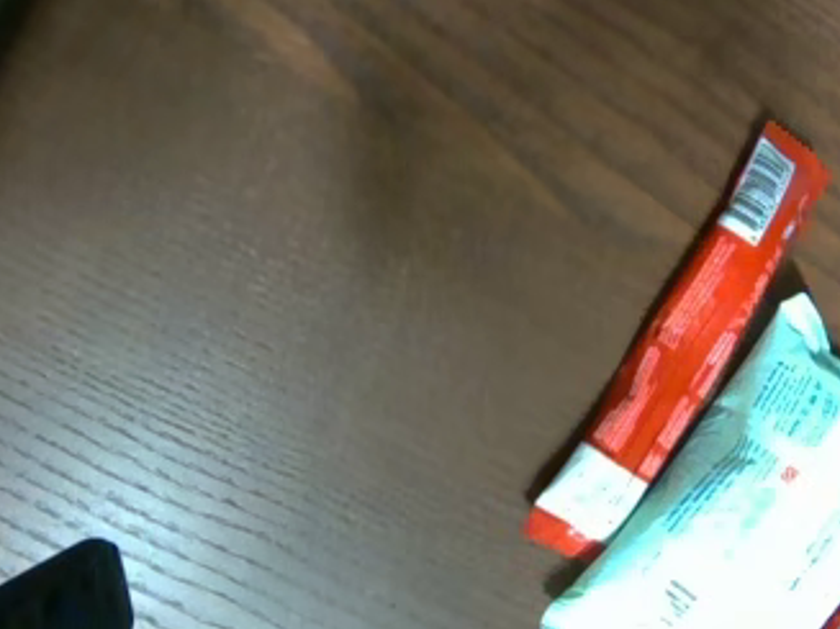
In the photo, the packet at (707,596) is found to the right of the gripper.
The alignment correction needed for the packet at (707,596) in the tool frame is 2.6 in right and 5.0 in down.
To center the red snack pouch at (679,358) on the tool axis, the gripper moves 2.4 in right and 2.5 in down.
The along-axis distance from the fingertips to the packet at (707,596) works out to 4.8 in.
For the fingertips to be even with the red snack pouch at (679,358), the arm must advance 6.3 in.
